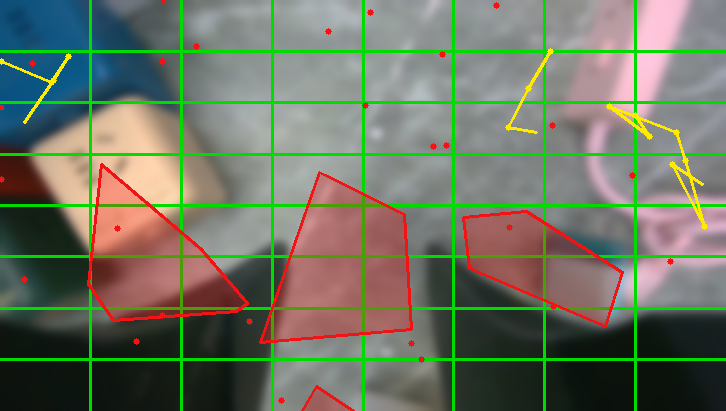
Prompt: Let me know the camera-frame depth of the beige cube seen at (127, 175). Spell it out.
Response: seventeen centimetres

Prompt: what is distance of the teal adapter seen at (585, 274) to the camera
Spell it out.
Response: twenty-two centimetres

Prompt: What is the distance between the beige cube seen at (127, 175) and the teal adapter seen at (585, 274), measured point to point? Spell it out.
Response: twenty-five centimetres

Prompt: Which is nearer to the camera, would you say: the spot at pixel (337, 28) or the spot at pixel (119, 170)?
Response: the spot at pixel (119, 170)

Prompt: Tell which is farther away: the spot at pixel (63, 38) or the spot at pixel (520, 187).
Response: the spot at pixel (520, 187)

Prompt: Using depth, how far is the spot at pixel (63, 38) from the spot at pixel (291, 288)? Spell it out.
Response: seventeen centimetres

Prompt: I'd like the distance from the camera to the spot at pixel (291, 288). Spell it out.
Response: twenty-four centimetres

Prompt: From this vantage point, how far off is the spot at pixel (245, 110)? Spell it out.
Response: twenty-three centimetres

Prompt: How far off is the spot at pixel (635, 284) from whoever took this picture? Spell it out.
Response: twenty-two centimetres

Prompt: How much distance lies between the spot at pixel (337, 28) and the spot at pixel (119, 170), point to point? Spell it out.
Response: fifteen centimetres

